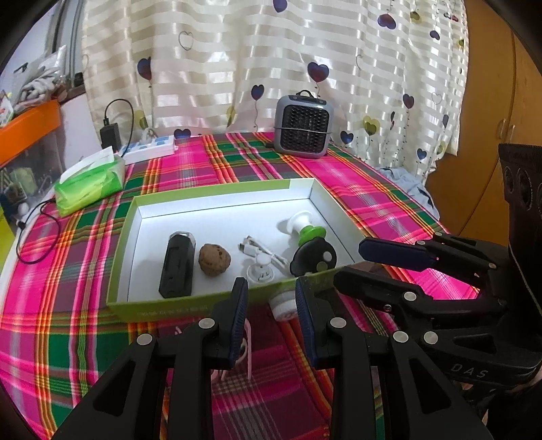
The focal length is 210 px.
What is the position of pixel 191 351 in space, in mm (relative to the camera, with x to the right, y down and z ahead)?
(-28, 43, 61)

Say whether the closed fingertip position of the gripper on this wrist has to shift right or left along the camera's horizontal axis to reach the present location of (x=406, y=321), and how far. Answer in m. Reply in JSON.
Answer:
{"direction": "right", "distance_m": 0.064}

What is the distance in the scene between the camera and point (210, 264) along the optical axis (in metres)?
0.173

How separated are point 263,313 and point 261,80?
1.705 ft

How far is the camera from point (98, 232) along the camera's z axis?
0.686ft

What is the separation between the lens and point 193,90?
39.2cm

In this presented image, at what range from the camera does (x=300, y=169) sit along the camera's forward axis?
0.385 metres

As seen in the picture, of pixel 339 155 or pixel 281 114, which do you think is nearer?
pixel 281 114

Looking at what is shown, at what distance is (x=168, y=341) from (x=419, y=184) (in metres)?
0.758

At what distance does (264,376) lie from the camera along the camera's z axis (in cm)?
12.6

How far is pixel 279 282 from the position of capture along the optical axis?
152mm

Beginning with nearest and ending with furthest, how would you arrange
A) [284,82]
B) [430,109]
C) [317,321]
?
[317,321] → [284,82] → [430,109]

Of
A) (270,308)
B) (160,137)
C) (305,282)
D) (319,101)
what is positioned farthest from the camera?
(160,137)

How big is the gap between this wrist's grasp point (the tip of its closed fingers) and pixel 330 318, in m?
0.057

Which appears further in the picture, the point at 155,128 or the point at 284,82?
the point at 284,82

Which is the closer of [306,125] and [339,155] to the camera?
[306,125]

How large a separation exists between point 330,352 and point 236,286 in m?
0.060

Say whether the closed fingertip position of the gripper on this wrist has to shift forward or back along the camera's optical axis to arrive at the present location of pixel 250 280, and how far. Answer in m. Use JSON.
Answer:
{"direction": "forward", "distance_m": 0.045}

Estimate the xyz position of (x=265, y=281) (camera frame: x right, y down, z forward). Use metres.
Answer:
(-0.005, 0.044, 0.176)

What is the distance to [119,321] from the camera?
0.137 meters

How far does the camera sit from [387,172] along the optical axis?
0.595 metres

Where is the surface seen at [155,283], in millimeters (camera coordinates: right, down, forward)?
(-110, 51, 172)

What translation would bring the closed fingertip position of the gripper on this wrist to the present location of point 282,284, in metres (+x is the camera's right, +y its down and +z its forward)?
(0.009, 0.007, 0.023)

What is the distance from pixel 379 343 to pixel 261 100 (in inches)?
22.25

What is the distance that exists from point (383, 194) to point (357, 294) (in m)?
0.309

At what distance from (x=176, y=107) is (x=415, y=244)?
53.7cm

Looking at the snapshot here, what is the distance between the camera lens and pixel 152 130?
0.423 metres
